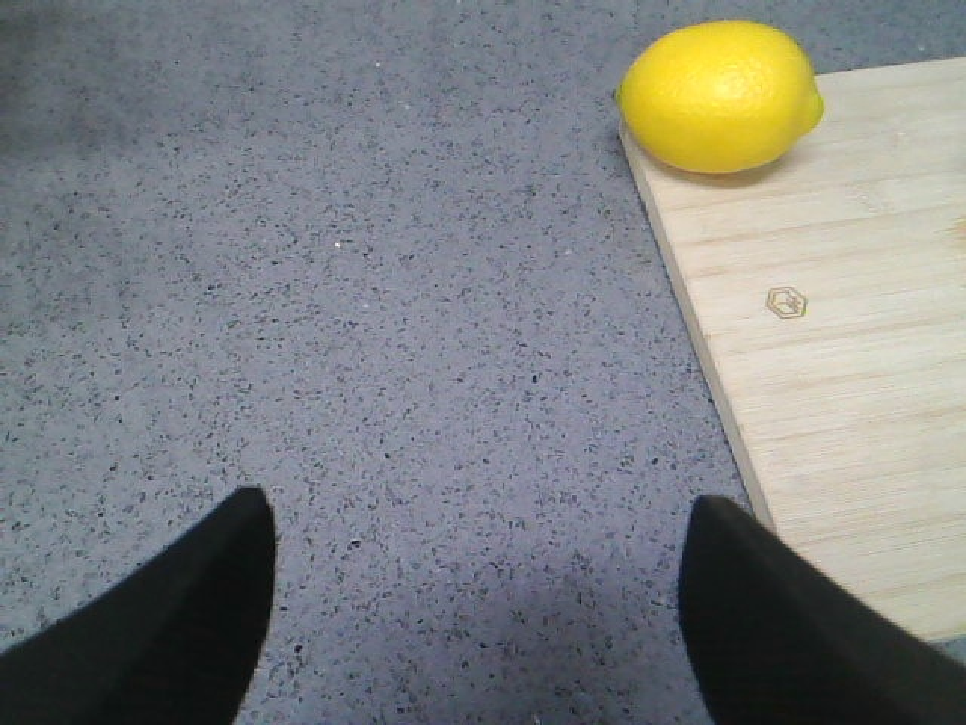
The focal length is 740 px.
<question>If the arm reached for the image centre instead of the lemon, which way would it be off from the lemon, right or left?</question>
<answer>Left.</answer>
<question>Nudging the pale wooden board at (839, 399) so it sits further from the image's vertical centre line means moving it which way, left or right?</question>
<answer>Right.</answer>
